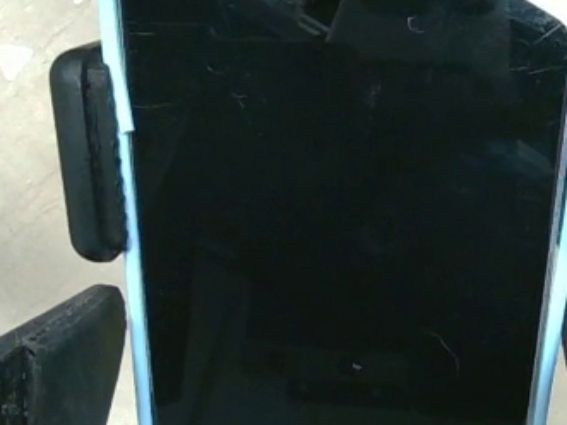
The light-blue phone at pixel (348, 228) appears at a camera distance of 12.6 cm.
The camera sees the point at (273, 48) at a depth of 11.8 cm.
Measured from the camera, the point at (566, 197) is 12.1 cm away.
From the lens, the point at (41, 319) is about 12.5 cm away.
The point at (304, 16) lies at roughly 11.6 cm from the camera.
